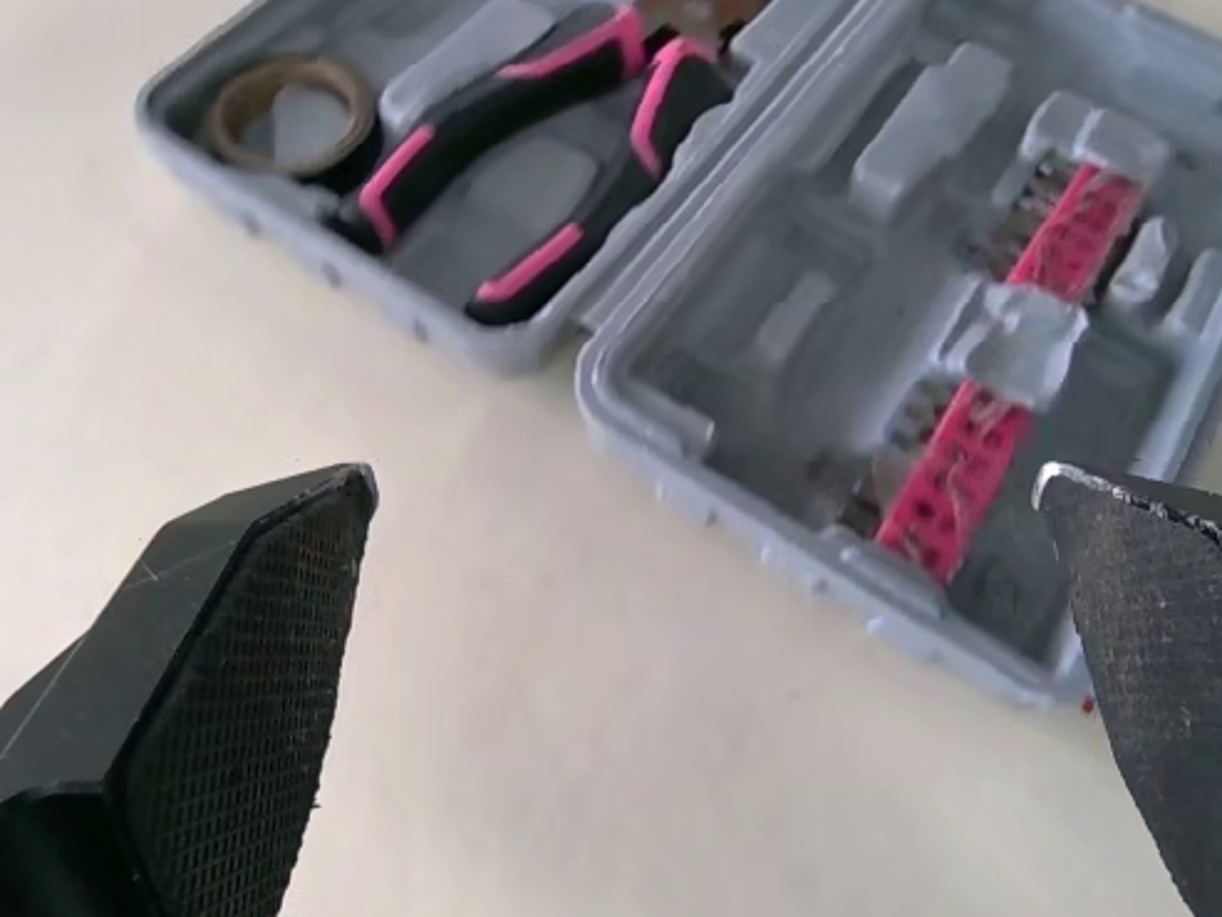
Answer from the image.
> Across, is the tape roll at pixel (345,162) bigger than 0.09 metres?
nope
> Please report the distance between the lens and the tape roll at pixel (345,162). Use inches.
9.3 inches
